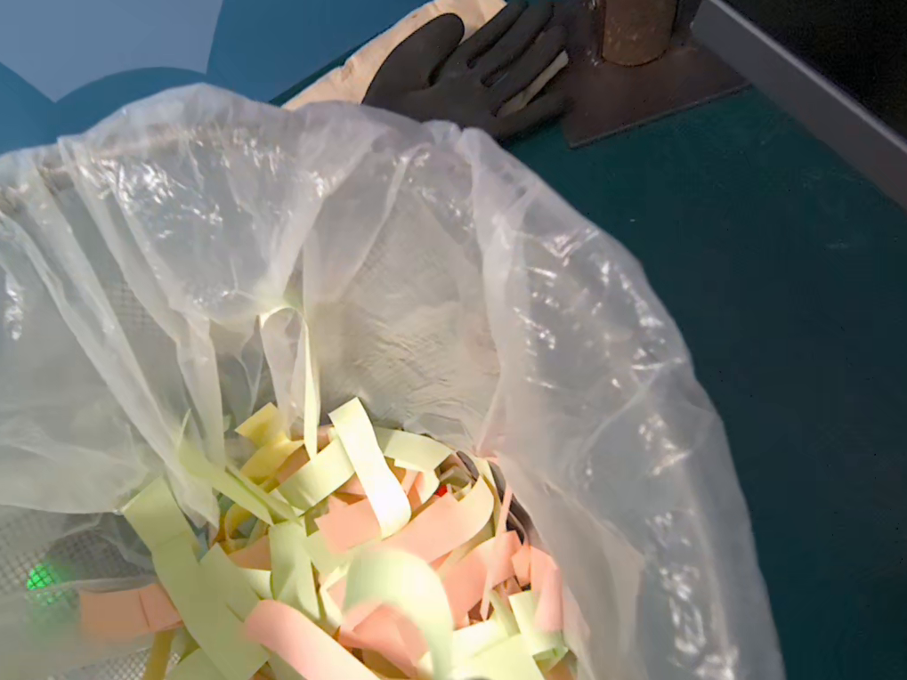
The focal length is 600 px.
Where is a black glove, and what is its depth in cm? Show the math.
Position in the image: (445, 76)
Edges: (364, 98), (549, 63)
Size in the image = sqrt((549 - 364)^2 + (98 - 63)^2) = 188 px
Physical size: about 14.8 cm
Distance from the camera = focal length * physical size / size in the image = 600 * 14.8 / 188 = 47.2 cm
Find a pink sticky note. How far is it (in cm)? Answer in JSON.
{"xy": [279, 626], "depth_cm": 27.1}
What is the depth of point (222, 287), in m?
0.18
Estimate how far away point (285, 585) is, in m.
0.29
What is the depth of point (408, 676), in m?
0.26
